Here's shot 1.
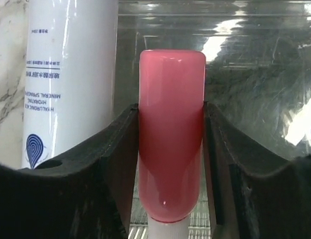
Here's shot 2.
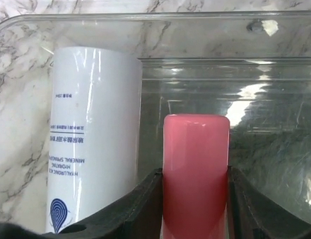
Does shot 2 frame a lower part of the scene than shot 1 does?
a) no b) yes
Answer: a
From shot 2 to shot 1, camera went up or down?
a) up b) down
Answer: b
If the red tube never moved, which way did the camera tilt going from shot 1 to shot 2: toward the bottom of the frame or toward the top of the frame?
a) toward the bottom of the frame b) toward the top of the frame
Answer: b
